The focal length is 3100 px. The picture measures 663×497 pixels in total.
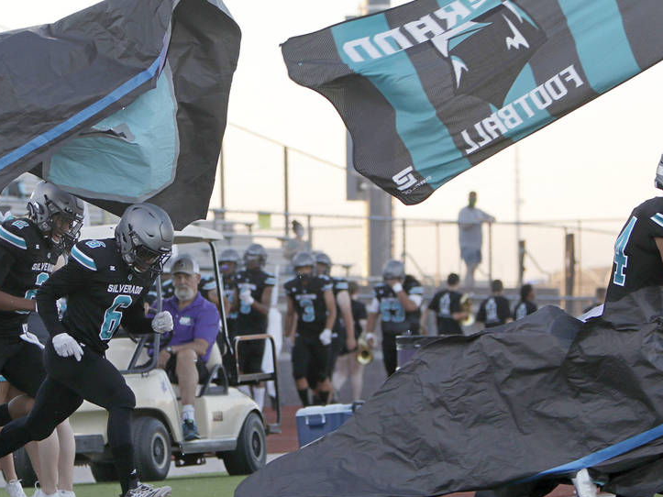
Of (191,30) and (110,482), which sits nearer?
(191,30)

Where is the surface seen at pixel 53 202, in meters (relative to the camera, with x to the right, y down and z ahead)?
(-1.60, -0.27, 17.76)

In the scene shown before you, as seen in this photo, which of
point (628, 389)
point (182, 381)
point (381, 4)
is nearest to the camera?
point (628, 389)

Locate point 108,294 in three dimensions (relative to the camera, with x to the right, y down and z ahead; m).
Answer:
(-1.25, 0.26, 17.43)

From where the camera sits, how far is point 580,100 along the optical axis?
18354 mm

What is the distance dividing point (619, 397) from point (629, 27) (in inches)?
158

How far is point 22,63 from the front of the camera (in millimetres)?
15682

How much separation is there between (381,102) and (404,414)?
11.4ft

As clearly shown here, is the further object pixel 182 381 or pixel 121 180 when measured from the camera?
pixel 182 381

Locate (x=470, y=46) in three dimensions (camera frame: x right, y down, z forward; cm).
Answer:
(85, -123, 1882)

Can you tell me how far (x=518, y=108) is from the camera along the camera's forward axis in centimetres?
1847

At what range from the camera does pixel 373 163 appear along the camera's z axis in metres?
18.9

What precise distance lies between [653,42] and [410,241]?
35.2 meters

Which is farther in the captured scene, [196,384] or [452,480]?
[196,384]

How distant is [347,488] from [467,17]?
13.9 ft

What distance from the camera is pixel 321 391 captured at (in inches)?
1520

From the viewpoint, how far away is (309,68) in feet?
61.7

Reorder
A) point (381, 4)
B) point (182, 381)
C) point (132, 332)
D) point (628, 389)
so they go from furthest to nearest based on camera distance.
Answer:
point (381, 4), point (182, 381), point (132, 332), point (628, 389)

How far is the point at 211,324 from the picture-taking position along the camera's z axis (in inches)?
1064

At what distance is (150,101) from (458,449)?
2.70 m

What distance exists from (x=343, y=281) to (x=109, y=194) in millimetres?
24157

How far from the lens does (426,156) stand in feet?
61.3

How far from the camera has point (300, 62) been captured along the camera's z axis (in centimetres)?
1886
